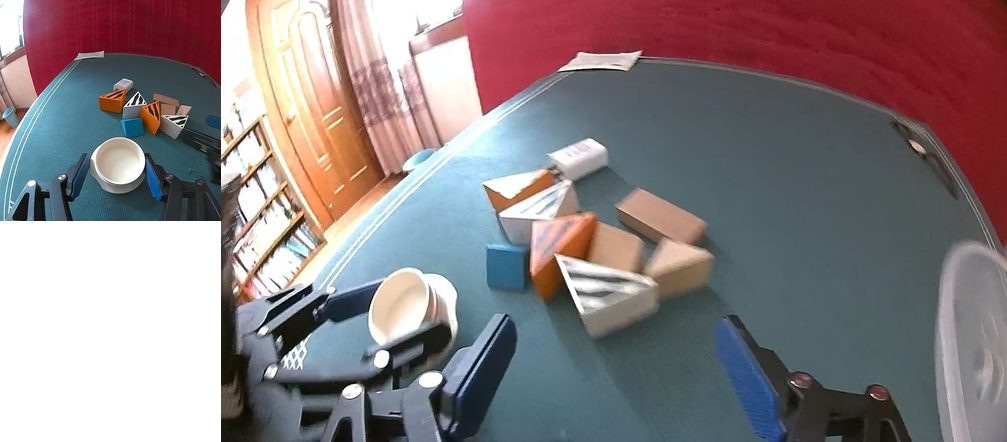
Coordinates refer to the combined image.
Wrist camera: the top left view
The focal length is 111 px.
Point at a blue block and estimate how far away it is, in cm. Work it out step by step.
Pixel: (132, 126)
Endpoints: (123, 129), (143, 125)
Apparent size = √((143 − 123)² + (129 − 125)²) = 20 px
Actual size ≈ 3.2 cm
Distance = focal length × actual size ÷ apparent size = 111 × 3.2 ÷ 20 = 17.8 cm
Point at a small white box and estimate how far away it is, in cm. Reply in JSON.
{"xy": [123, 84], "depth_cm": 23.0}
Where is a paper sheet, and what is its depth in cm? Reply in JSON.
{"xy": [89, 54], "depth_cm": 46.2}
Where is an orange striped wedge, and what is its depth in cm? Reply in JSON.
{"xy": [112, 103], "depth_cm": 18.9}
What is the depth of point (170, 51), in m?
0.49
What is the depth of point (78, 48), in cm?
49.7
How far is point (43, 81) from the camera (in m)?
0.64
